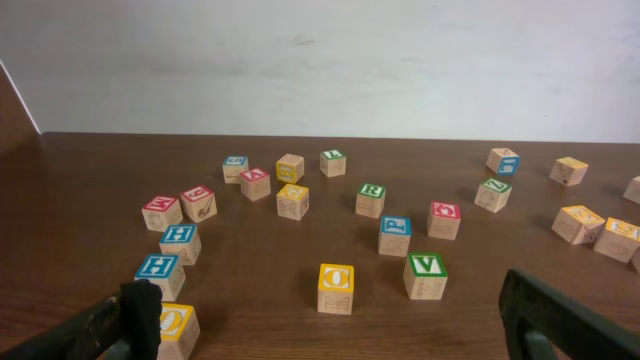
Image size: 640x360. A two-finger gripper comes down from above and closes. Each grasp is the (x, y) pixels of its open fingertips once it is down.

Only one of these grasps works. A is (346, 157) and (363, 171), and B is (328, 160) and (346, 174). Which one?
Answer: B

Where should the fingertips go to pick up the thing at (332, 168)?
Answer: [[310, 167], [351, 164]]

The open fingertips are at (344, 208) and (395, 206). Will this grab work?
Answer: Yes

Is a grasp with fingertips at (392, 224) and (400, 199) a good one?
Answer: No

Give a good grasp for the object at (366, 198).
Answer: [[350, 201], [390, 210]]

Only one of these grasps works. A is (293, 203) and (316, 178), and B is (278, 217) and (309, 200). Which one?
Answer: B

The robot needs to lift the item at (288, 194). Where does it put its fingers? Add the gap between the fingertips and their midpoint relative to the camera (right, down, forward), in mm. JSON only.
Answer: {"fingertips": [[267, 216], [319, 202]], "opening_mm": 71, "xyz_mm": [-33, 36, 413]}

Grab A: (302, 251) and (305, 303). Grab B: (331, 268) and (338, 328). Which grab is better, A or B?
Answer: B

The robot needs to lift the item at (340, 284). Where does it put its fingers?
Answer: [[307, 293], [363, 297]]

